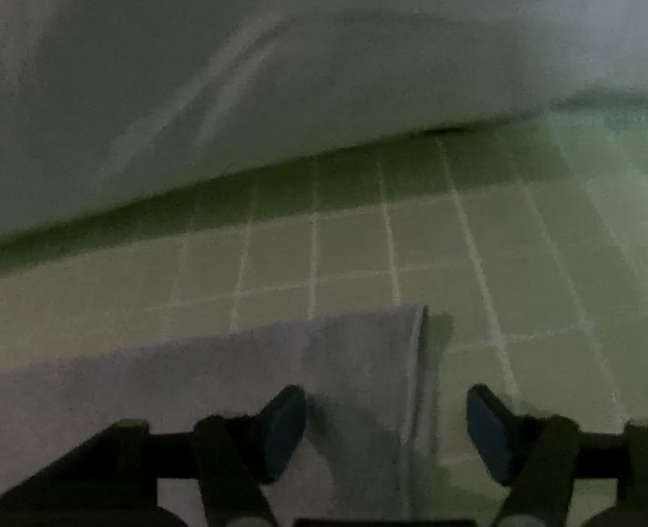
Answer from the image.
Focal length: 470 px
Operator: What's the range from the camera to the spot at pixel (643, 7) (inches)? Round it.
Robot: 7 in.
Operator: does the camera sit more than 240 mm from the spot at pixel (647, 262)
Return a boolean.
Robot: False
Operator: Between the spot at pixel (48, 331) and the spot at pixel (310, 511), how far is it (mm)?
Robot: 186 mm.
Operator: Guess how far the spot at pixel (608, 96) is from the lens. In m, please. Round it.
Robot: 0.22 m.
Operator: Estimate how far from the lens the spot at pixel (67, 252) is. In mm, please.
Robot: 281 mm.
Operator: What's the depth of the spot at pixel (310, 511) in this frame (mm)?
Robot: 145 mm.
